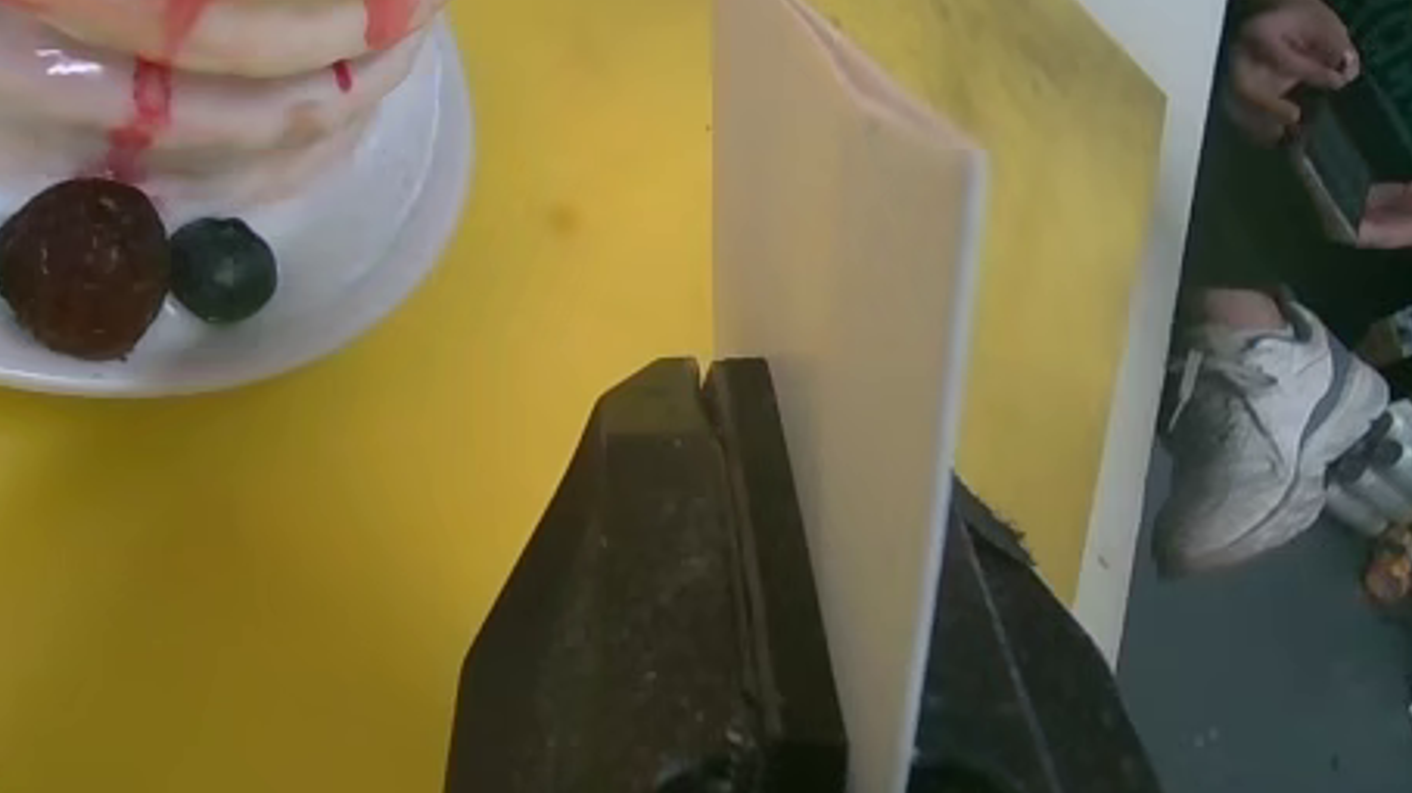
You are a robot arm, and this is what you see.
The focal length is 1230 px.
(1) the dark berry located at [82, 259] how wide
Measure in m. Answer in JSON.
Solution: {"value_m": 0.017}
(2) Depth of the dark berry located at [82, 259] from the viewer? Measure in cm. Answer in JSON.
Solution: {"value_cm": 12.4}
